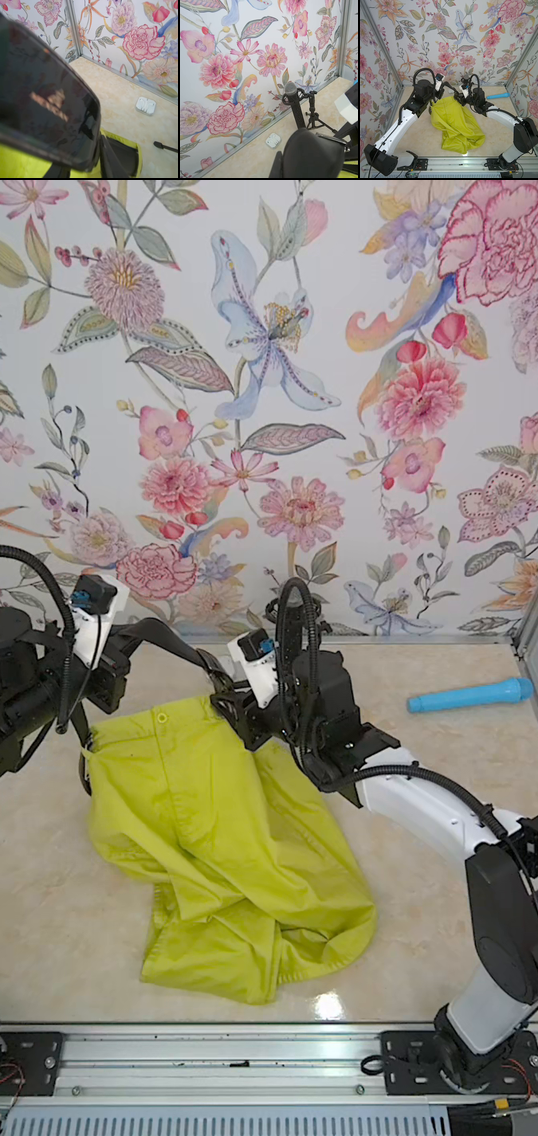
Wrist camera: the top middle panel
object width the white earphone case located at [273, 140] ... 6.0 centimetres
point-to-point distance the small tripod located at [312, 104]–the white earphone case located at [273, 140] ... 23.8 centimetres
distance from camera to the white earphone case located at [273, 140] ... 53.0 centimetres
